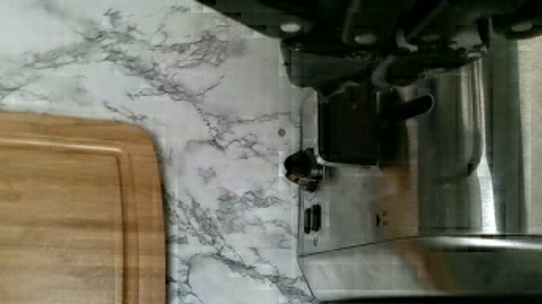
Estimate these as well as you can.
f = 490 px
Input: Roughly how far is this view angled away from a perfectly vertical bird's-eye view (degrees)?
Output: 20
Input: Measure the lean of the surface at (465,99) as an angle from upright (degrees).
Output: 58
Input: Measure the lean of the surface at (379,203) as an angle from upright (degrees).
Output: 7
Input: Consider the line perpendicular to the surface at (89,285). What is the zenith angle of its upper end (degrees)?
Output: 1
